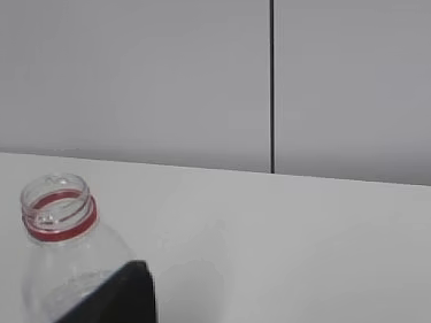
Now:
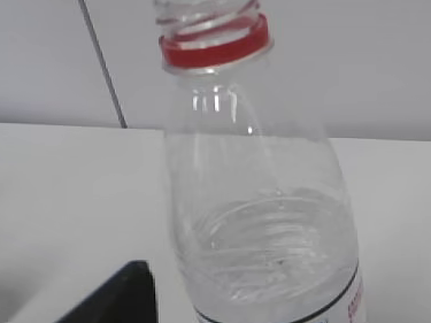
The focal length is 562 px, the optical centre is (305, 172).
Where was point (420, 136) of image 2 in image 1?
[213, 162]
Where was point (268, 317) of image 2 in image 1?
out of view
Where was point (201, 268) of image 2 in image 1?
out of view
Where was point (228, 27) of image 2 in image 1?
[71, 216]
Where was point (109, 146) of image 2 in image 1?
out of view
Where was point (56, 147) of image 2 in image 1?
out of view
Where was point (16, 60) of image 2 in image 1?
out of view
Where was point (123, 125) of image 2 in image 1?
out of view
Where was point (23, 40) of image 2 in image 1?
out of view
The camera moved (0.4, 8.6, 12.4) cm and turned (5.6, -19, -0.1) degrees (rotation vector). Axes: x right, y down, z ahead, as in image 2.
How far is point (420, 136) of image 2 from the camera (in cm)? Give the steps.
Same point in image 1: (213, 162)
Lens distortion: small
With the camera's turn undone = (213, 162) rotated by (-5.6, 19, 0.1) degrees = (401, 218)
Shift in y = 218 - 136 = 82 px
Pixels from centre = 218 - 172 = 46 px
Depth = (focal length * move down - pixels from centre * move ahead) / shift = (562 * 8.6 - 46 * 12.4) / 82 = (4833.2 - 570.4) / 82 = 4262.8 / 82 = 52.0 cm
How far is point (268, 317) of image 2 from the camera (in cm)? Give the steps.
Same point in image 1: out of view, so can't triangulate
Depth: about 18.0 cm
